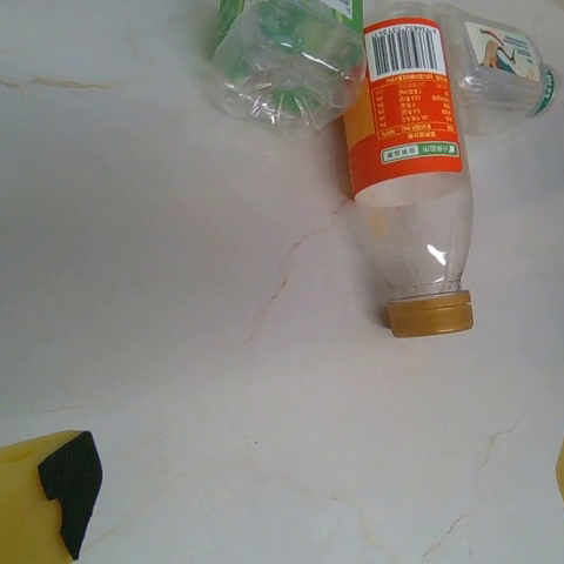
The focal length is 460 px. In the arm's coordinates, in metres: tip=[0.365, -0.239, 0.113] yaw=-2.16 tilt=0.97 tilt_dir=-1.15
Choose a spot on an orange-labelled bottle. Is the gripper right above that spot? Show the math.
Orange-labelled bottle: at (411, 176)
Where the gripper would land: (168, 448)
Gap right in the picture ≈ 0.081 m
Gap up in the picture ≈ 0.113 m
Picture right, in the arm's axes = (cos(yaw), sin(yaw)) = (cos(-2.16), sin(-2.16)) = (-0.556, -0.831)
Picture up, in the arm's axes = (-sin(yaw), cos(yaw)) = (0.831, -0.556)
Move = gap right · picture right + gap up · picture up = 0.081 · (-0.556, -0.831) + 0.113 · (0.831, -0.556) = (0.049, -0.130) m
Goal = tip + move = (0.365, -0.239) + (0.049, -0.130) = (0.414, -0.369) m
Distance to move = √(0.049² + (-0.130)²) = 0.139 m
Lined up (within 0.02 m)? 0.139 ≥ 0.02, so no
